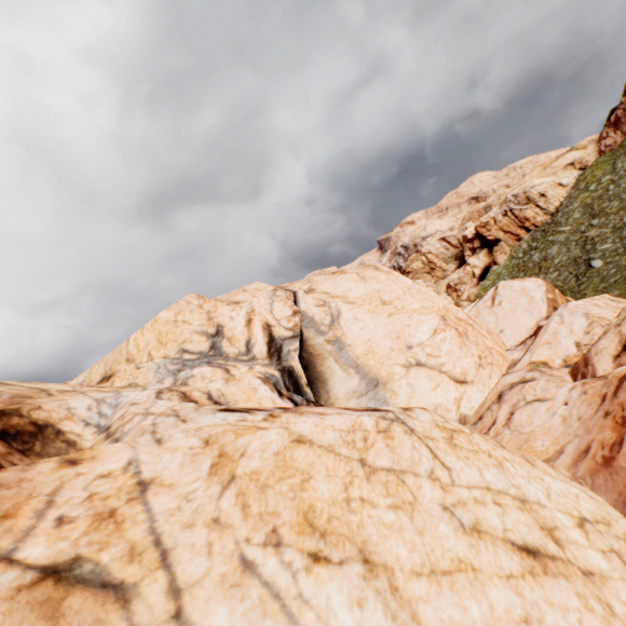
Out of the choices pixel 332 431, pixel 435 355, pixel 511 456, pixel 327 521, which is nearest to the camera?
pixel 327 521

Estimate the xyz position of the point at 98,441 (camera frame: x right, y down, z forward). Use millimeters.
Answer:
(-3383, 2055, 5576)

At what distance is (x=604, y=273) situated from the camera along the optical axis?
29.5 metres

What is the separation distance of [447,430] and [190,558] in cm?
502

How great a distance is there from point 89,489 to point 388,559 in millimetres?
3334

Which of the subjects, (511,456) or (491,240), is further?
(491,240)

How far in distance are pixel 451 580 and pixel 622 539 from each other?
323cm

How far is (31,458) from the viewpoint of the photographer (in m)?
4.89

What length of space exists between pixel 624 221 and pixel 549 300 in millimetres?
26578

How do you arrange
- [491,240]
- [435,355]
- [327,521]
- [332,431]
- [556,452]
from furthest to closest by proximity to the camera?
[491,240]
[435,355]
[556,452]
[332,431]
[327,521]

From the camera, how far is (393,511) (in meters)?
4.47

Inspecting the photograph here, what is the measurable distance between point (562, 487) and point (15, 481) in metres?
7.67

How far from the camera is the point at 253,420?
18.8 ft

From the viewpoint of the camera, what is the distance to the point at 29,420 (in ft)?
17.2

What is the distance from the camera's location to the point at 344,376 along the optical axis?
37.8 feet

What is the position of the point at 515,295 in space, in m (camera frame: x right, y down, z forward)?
(9.39, -0.80, 15.66)

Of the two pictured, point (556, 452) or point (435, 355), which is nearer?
point (556, 452)

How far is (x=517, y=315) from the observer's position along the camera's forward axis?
1517 centimetres

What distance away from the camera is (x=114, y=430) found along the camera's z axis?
565cm

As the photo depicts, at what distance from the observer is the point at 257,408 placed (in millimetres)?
6541

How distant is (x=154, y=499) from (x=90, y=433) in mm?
2756

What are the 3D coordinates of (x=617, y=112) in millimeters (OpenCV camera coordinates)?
(35912, -23470, 39641)

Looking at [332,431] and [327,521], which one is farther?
[332,431]
